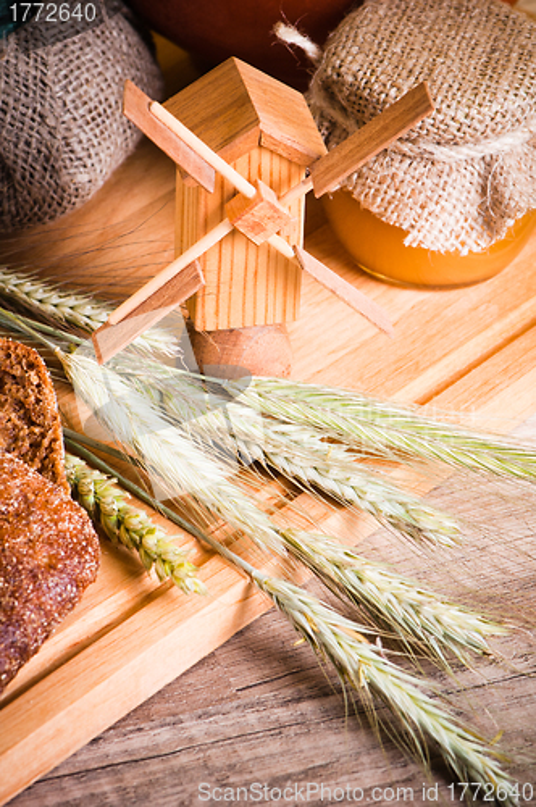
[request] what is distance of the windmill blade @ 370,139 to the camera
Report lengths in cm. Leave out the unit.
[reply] 33.2
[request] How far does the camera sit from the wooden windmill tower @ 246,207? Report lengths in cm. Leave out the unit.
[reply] 34.1
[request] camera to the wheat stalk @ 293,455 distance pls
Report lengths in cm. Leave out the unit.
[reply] 37.6
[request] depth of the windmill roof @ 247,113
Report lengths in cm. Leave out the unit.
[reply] 34.1
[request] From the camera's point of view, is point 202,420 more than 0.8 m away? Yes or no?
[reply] no
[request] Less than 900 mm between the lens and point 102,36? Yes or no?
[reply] yes
